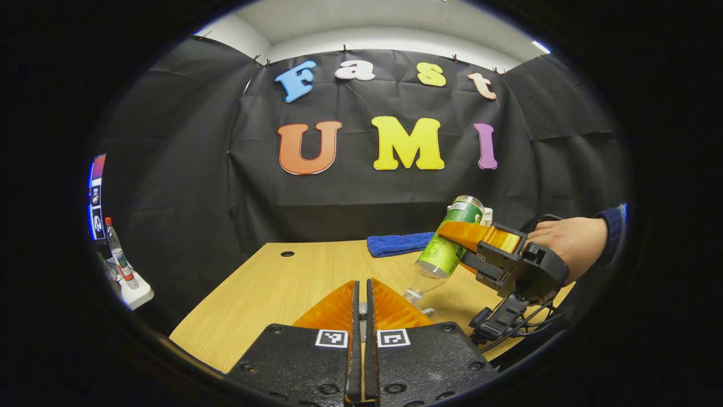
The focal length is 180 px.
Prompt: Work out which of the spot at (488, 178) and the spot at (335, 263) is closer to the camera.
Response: That's the spot at (335, 263).

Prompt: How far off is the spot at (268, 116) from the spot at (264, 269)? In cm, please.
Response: Straight line: 79.6 cm.

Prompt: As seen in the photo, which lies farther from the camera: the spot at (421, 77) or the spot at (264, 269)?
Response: The spot at (421, 77), it's more distant.

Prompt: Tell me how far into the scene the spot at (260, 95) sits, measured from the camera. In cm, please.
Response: Roughly 69.6 cm from the viewpoint.

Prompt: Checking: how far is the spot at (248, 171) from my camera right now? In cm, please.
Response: Somewhere near 71.4 cm.

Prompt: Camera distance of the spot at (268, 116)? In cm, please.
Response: I'd estimate 71.6 cm.

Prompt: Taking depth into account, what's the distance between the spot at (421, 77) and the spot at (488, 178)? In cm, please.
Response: About 72.9 cm apart.

